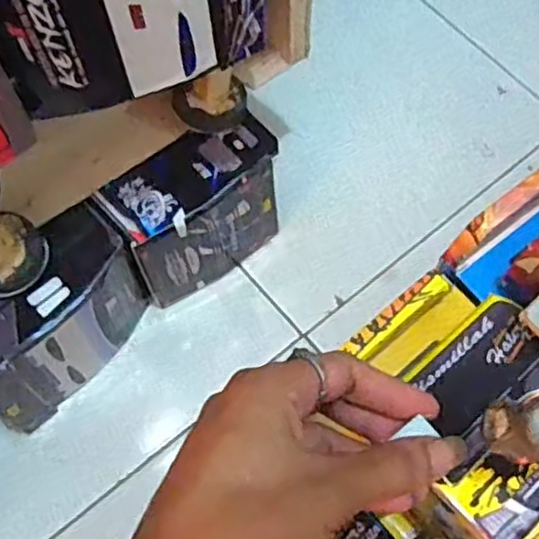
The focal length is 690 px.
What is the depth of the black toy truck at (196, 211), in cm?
64.1
